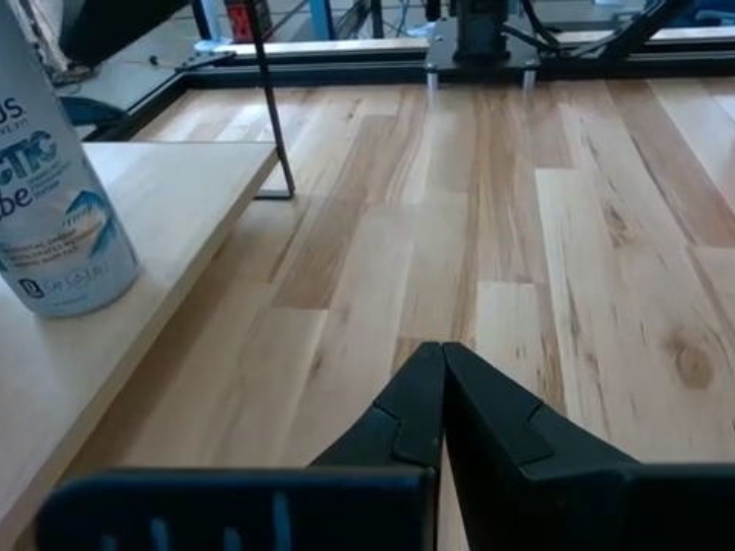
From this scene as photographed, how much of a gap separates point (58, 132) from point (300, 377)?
15.8 centimetres

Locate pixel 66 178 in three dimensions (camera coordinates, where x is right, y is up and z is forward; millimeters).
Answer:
(-135, 44, 231)

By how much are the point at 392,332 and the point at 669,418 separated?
0.471ft

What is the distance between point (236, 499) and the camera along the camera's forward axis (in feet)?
0.117

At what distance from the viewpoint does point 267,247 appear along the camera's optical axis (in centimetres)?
35.9

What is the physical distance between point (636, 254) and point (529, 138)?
177 millimetres

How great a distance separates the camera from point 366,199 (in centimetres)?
39.4

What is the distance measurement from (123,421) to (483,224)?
252 millimetres

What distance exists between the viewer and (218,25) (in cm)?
354.3

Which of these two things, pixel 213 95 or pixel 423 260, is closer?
pixel 423 260

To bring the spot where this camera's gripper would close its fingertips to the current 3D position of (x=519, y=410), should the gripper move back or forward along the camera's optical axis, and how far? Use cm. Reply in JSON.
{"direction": "back", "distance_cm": 3.8}

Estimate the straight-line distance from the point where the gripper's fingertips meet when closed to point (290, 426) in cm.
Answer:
15.3

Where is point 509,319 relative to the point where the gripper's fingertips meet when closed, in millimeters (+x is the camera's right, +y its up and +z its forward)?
(64, -5, 170)

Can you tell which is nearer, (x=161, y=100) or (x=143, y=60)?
(x=161, y=100)

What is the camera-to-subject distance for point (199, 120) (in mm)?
556

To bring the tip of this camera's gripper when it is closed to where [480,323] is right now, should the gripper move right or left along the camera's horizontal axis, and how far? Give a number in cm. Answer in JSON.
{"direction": "right", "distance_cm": 4.7}

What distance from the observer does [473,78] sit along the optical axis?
559 millimetres

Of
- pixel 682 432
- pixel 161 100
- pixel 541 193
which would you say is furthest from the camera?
pixel 161 100

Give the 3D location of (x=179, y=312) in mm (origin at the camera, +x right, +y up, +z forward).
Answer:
(-116, -23, 315)

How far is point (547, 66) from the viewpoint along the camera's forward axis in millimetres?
538

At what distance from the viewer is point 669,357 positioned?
0.245 m

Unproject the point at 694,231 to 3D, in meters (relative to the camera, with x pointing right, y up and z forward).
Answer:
(0.221, 0.029, 0.319)

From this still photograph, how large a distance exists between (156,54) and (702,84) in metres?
3.699

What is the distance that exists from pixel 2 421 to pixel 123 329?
0.190 ft

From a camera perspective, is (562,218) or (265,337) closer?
(265,337)

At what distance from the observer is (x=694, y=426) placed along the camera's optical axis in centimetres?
21.4

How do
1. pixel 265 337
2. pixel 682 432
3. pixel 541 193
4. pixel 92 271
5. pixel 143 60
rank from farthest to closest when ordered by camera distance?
1. pixel 143 60
2. pixel 541 193
3. pixel 265 337
4. pixel 92 271
5. pixel 682 432
